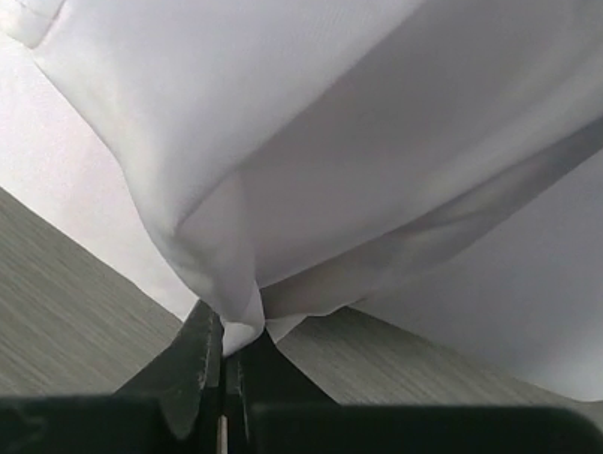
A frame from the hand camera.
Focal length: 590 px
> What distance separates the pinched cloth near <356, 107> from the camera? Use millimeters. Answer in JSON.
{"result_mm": 115}
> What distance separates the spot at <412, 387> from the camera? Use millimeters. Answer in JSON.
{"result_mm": 150}
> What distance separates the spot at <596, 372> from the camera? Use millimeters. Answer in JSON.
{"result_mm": 132}
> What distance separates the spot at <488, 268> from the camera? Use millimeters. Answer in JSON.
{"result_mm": 130}
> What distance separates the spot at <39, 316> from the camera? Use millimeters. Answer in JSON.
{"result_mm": 177}
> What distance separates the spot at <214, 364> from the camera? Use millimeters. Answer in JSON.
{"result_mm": 97}
